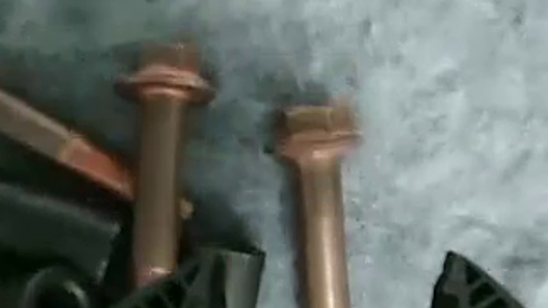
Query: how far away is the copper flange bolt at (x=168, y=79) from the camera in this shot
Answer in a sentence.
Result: It's about 5.9 in away.
